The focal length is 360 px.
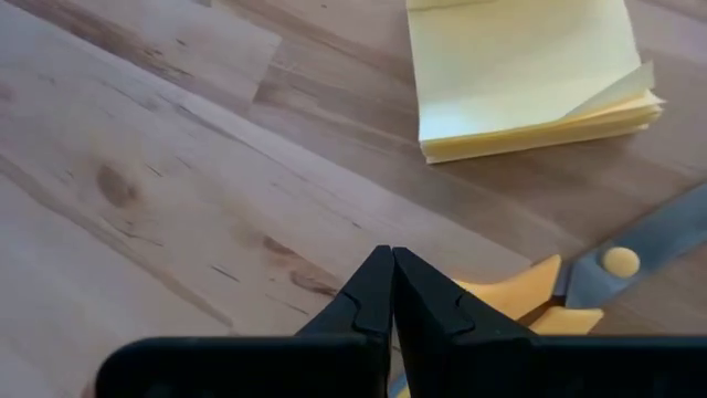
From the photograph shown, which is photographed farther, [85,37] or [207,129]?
[85,37]

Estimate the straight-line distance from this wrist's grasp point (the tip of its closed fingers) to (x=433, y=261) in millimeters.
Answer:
37

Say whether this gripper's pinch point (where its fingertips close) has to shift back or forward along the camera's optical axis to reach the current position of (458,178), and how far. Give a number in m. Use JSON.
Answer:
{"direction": "forward", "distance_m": 0.031}

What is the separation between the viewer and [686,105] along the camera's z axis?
0.394 ft

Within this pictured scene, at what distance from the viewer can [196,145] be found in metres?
0.179

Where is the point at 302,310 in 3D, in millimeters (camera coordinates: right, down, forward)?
(-25, 47, 156)

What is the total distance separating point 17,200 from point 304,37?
0.206 meters

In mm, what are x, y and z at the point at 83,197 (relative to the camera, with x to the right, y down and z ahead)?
(-157, -2, 200)

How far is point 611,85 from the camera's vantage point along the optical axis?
119mm

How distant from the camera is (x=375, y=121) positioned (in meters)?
0.152

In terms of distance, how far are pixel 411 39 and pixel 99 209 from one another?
0.611ft

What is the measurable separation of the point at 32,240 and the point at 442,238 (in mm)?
237

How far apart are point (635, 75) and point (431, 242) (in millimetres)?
89

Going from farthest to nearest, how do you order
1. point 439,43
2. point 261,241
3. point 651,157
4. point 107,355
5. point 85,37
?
1. point 85,37
2. point 107,355
3. point 261,241
4. point 439,43
5. point 651,157

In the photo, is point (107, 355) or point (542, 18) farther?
point (107, 355)

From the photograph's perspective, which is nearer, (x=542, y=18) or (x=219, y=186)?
(x=542, y=18)

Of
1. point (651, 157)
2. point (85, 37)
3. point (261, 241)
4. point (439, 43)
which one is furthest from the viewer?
point (85, 37)

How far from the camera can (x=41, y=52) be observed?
0.220 m

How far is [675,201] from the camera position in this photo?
4.69 inches

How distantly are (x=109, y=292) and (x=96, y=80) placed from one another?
4.77 inches

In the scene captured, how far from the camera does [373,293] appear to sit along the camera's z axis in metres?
0.073

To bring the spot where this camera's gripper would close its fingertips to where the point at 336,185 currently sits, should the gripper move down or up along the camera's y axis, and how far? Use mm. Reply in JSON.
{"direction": "up", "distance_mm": 25}

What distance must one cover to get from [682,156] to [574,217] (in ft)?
0.126

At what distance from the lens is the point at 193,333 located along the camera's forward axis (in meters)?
0.171

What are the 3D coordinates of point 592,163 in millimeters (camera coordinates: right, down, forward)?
(83, -14, 127)

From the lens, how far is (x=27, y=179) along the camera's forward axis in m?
0.216

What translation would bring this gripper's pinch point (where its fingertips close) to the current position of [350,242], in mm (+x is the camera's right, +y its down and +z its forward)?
(-15, -1, 42)
